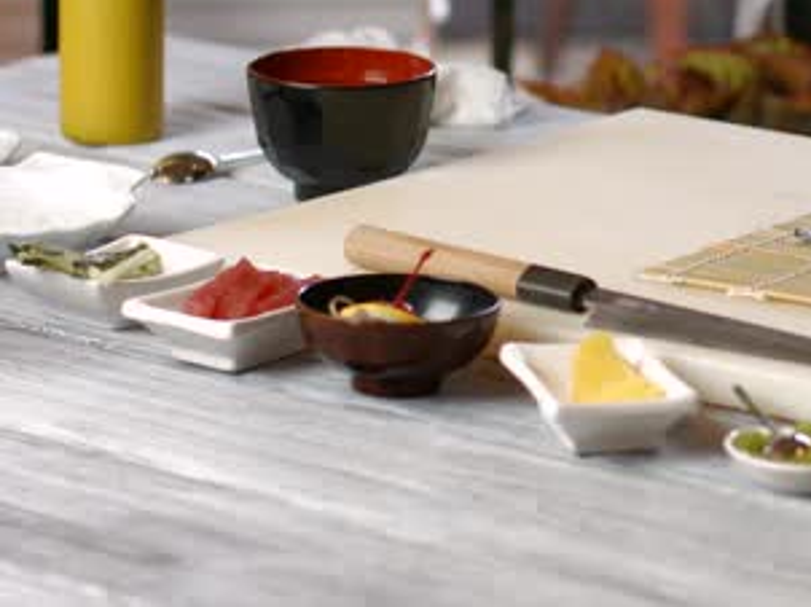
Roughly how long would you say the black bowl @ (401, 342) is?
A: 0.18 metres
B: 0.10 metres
B
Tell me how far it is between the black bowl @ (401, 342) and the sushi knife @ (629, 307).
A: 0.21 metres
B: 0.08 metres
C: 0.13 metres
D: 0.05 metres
C
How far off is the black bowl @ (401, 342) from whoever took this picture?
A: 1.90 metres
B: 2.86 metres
A
